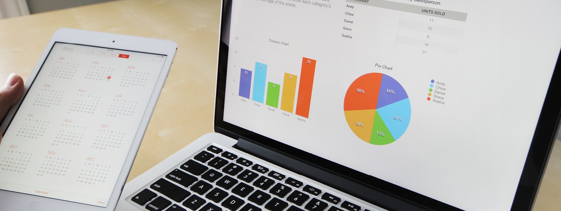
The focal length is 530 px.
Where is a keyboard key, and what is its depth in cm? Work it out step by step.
Location: (170, 190)
Edges: (153, 183), (188, 196)
Size in pixels = √((188 − 153)² + (196 − 183)²) = 37 px
Actual size ≈ 3.7 cm
Distance from the camera = focal length × actual size ÷ size in pixels = 530 × 3.7 ÷ 37 = 53.0 cm
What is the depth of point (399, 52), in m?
0.485
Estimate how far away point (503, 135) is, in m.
0.450
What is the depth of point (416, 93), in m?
0.482
